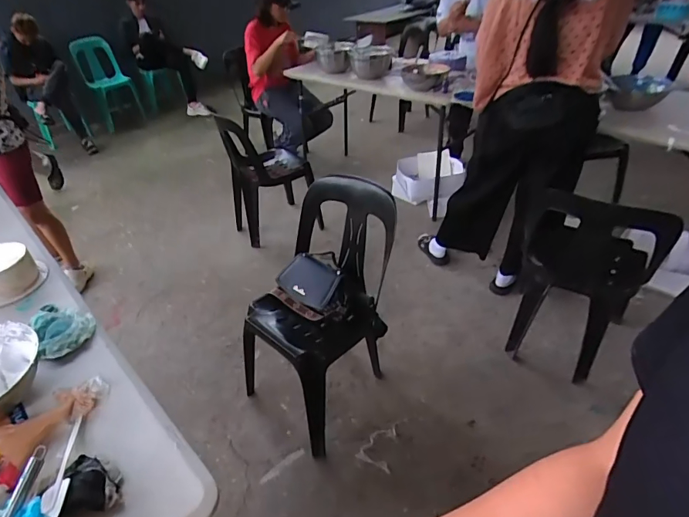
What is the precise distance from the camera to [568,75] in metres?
1.403

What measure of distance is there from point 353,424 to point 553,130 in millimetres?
1196

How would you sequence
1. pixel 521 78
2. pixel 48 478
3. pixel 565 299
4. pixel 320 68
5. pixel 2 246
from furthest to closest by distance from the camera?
1. pixel 320 68
2. pixel 565 299
3. pixel 521 78
4. pixel 2 246
5. pixel 48 478

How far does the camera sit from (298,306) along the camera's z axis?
4.697 feet

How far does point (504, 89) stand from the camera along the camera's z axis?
149.8 cm

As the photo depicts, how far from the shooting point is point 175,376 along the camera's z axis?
1.722 meters

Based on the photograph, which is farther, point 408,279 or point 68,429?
point 408,279

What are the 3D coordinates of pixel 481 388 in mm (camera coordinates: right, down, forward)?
(487, 469, 1645)

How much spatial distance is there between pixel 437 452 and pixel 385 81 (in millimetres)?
1649

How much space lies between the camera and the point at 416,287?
202.5 centimetres

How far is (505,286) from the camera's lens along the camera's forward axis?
1.981 m

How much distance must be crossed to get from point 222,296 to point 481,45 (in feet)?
4.647

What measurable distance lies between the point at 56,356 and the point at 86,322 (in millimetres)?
98

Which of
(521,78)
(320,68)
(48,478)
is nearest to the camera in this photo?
(48,478)

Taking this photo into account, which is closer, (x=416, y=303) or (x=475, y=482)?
(x=475, y=482)

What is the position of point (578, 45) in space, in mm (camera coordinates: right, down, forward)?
(655, -604, 1322)

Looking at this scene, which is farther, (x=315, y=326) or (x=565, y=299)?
(x=565, y=299)

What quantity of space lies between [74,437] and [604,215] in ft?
4.432

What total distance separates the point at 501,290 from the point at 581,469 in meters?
1.663

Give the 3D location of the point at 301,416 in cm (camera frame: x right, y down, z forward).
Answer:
(-15.8, 56.3, 156.4)

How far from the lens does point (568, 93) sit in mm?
1464

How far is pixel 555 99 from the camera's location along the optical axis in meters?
1.456

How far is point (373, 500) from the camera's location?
127.4cm
